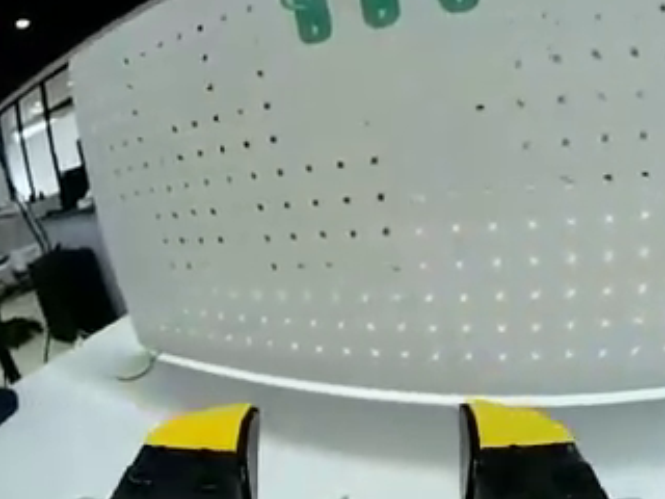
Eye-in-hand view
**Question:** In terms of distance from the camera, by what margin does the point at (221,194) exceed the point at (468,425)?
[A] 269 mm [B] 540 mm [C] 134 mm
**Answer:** [A]

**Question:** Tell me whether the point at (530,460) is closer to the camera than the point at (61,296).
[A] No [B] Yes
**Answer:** [B]

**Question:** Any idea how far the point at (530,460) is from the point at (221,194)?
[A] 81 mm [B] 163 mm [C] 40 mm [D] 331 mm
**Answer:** [D]

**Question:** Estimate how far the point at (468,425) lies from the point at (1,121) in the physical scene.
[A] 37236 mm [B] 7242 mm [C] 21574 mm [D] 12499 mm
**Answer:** [B]

